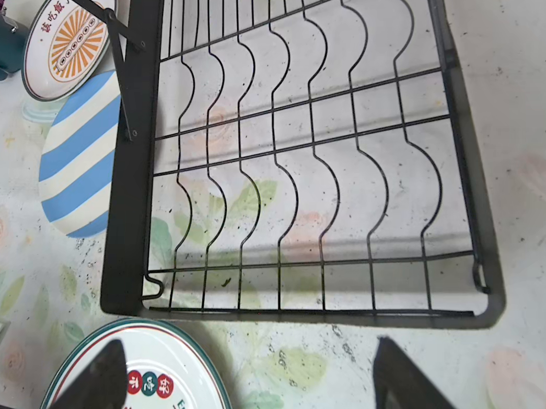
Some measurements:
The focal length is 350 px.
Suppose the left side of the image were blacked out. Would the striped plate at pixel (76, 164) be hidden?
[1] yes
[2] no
[1]
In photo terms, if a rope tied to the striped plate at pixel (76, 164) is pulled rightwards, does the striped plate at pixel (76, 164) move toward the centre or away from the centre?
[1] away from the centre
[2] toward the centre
[2]
